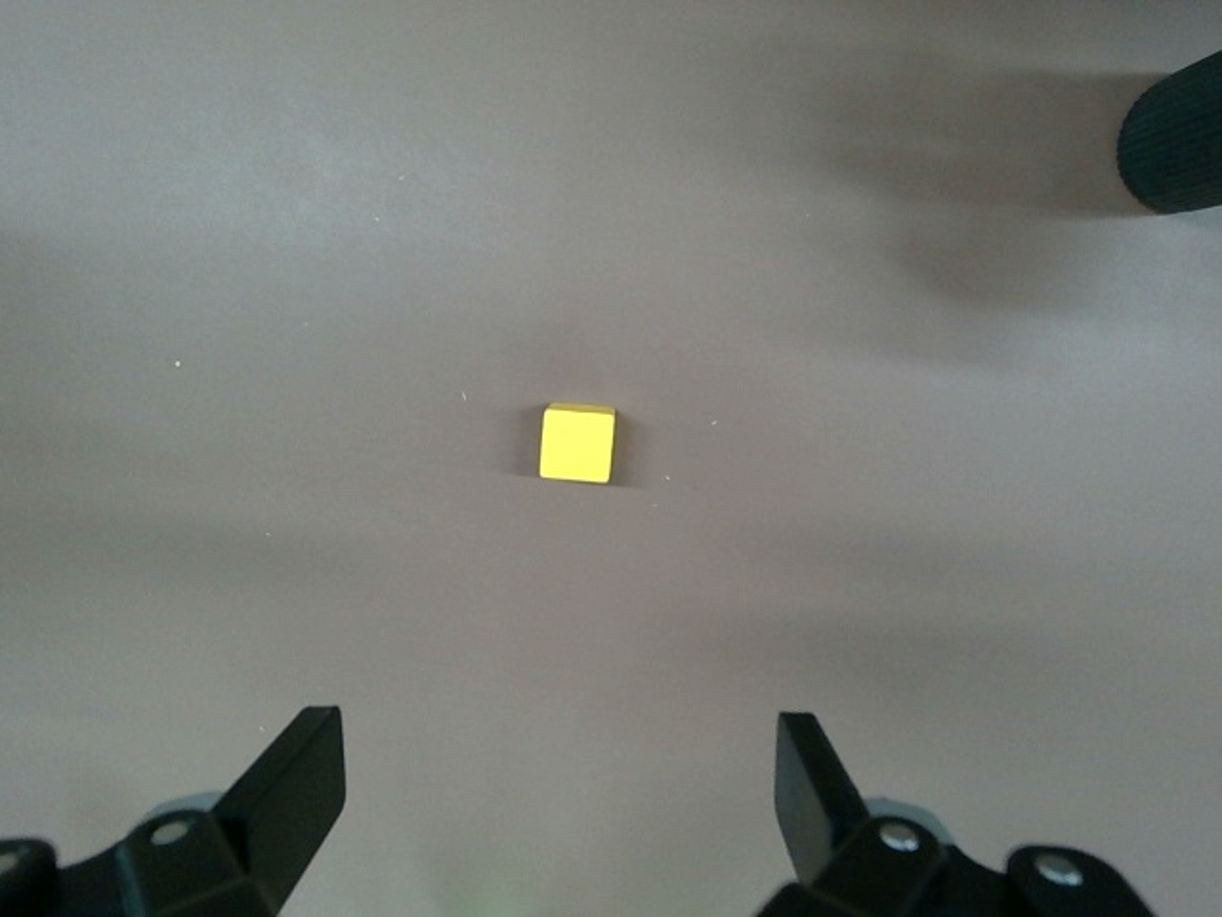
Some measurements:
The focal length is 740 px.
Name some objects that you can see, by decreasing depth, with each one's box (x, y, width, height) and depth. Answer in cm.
yellow cube: [540, 403, 75, 80], 52.7 cm
dark green cylinder: [1117, 52, 105, 162], 47.6 cm

